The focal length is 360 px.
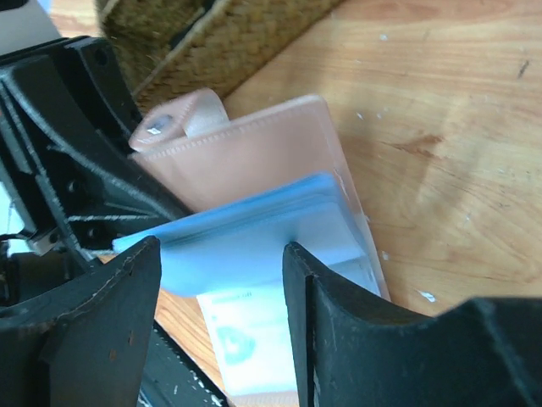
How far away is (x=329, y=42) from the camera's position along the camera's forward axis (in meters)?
0.211

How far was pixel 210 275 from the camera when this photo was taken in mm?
157

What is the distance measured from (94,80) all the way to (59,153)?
3.8 cm

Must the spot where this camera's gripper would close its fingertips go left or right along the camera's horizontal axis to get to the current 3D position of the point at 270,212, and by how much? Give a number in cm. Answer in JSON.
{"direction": "right", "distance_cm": 2.0}

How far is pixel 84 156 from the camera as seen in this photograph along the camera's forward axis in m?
0.155

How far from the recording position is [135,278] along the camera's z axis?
110 millimetres

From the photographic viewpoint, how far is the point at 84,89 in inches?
6.60

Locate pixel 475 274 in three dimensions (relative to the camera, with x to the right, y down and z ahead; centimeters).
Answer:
(8.7, 3.0, 16.4)

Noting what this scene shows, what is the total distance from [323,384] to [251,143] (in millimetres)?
99

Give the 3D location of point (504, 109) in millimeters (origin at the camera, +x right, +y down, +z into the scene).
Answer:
(96, -39, 159)

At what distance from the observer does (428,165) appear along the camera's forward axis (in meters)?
0.177

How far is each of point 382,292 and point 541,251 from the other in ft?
0.210

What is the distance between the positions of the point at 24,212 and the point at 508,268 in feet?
0.727

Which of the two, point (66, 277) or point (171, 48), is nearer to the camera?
point (171, 48)

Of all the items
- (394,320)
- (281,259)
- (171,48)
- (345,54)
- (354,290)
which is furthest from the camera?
(171,48)

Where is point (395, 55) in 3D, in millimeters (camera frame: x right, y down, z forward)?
(62, -74, 187)

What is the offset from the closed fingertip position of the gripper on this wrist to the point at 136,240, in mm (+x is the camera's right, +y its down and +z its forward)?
(-37, -1, 5)

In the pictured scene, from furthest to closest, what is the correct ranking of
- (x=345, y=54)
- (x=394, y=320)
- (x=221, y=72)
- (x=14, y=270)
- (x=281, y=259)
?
(x=14, y=270) → (x=221, y=72) → (x=345, y=54) → (x=281, y=259) → (x=394, y=320)

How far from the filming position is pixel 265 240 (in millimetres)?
142

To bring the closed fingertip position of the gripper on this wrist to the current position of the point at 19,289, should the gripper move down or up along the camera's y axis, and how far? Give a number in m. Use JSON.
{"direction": "down", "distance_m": 0.077}

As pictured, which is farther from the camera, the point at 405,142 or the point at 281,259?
the point at 405,142

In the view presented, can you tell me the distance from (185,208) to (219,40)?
9.9cm

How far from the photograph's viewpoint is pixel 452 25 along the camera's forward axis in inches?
6.73

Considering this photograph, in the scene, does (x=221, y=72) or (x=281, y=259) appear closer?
(x=281, y=259)

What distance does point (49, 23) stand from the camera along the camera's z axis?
164 mm

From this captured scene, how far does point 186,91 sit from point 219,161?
103mm

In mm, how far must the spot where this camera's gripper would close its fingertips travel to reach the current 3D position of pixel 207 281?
23
